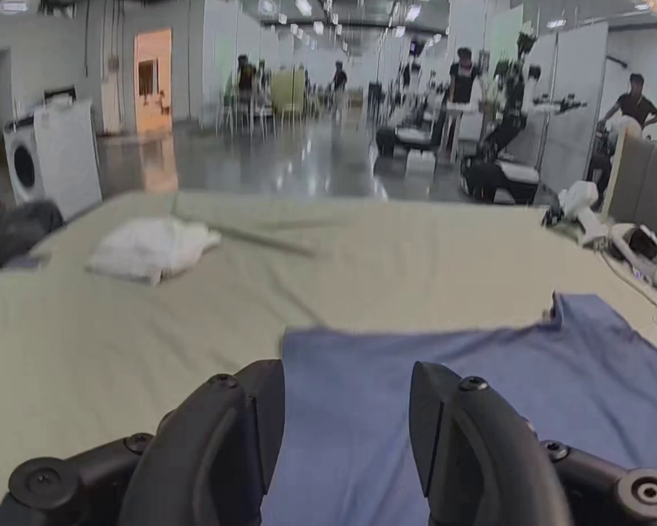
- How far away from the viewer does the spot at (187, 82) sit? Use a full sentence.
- The distance between the lens and the spot at (187, 82) is 559.5 centimetres.
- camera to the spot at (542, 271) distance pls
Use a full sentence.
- From where the picture was taken, the spot at (542, 271) is about 65.1 centimetres away.
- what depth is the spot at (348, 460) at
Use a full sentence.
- The z-distance from the camera to the spot at (348, 460) is 31.2 centimetres.
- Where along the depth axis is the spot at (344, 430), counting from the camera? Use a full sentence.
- The spot at (344, 430) has a depth from the camera of 34.4 centimetres.
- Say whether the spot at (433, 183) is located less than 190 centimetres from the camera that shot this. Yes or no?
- no
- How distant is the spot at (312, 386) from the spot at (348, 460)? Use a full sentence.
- In the real scene, the spot at (348, 460) and the spot at (312, 386) are separated by 11.3 centimetres, point to point.
